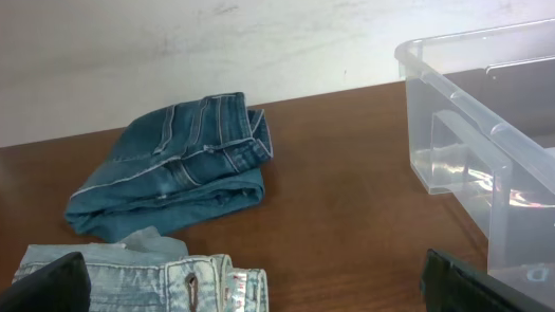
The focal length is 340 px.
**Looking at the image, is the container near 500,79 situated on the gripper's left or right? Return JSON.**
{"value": "right"}

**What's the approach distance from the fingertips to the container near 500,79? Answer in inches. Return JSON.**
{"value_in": 11.3}

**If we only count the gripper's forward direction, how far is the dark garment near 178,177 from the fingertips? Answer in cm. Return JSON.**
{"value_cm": 24.4}

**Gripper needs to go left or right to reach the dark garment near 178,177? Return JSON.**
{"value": "left"}

